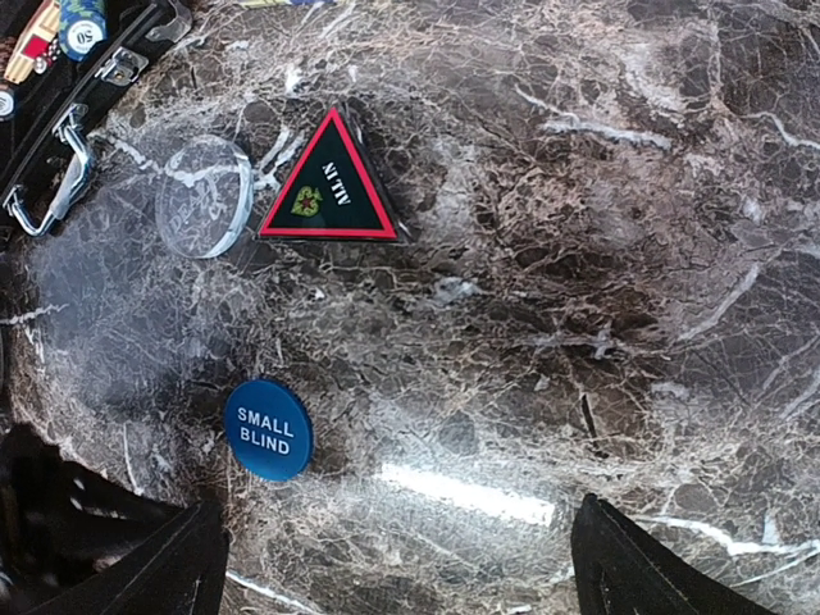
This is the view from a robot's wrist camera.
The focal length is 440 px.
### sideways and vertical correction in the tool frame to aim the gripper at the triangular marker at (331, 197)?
Left: 26 mm and up: 55 mm.

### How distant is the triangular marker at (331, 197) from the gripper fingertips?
119 mm.

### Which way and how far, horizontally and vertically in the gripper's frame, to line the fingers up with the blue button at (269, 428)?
Left: 58 mm and down: 42 mm.

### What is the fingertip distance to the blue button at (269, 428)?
109 mm.

